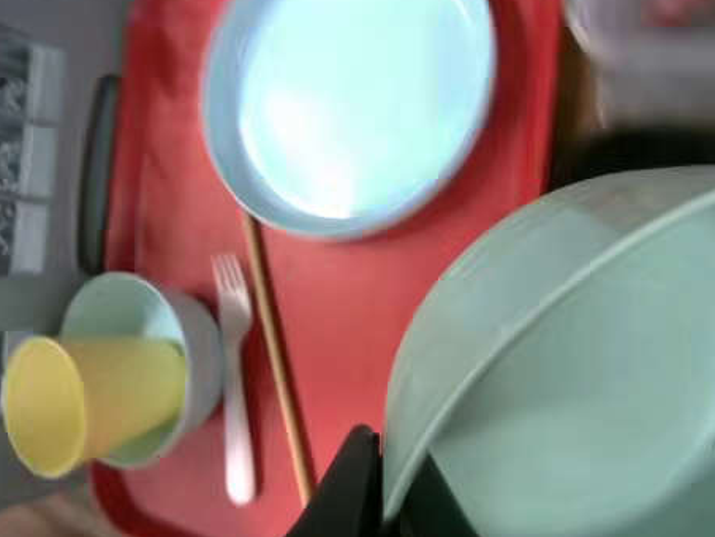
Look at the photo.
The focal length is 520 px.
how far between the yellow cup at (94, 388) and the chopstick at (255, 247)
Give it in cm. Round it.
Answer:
Around 12 centimeters, point to point.
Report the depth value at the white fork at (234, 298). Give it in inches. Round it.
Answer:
The white fork at (234, 298) sits about 13 inches away.
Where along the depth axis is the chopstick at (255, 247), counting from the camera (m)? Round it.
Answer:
Estimated at 0.33 meters.
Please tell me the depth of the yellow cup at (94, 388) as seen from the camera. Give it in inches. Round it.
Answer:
11 inches from the camera.
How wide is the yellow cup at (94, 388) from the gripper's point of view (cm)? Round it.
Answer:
That'd be about 7 centimeters.
